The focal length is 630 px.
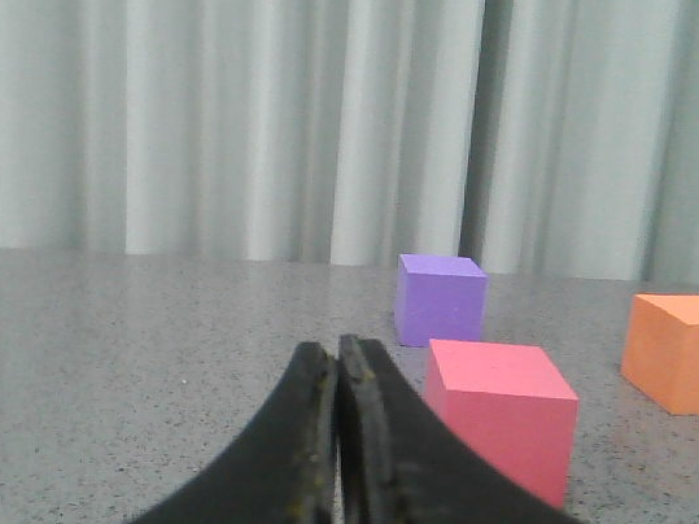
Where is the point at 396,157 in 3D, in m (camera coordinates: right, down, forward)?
(0.054, -0.121, 0.731)

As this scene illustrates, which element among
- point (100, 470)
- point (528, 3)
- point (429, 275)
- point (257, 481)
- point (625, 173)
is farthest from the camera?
point (625, 173)

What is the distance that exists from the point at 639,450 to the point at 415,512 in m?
0.354

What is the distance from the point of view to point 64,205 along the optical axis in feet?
2.382

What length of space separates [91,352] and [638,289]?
56.0 cm

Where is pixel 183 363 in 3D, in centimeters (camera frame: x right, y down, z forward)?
(-11.4, 7.0, 44.0)

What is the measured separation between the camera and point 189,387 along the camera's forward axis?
1.339 feet

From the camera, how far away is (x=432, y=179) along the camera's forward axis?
721mm

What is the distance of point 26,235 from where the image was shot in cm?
71.1

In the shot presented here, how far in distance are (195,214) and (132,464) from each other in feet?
1.492

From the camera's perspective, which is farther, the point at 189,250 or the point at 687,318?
the point at 189,250

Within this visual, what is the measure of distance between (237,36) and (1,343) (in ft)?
1.306

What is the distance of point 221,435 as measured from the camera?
1.160 ft

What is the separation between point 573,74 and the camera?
720 millimetres

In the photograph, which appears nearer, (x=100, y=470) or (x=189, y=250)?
(x=100, y=470)

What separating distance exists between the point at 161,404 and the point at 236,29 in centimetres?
45.0

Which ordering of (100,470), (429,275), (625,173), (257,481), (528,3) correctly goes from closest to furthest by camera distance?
1. (257,481)
2. (100,470)
3. (429,275)
4. (528,3)
5. (625,173)

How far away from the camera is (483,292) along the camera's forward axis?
488 mm

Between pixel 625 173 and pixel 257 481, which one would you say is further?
pixel 625 173

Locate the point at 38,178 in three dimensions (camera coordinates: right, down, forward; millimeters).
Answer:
(-347, -93, 702)

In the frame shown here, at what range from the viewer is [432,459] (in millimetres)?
77

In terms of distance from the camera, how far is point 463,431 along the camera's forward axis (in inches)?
11.62

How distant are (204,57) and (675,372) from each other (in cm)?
55.3
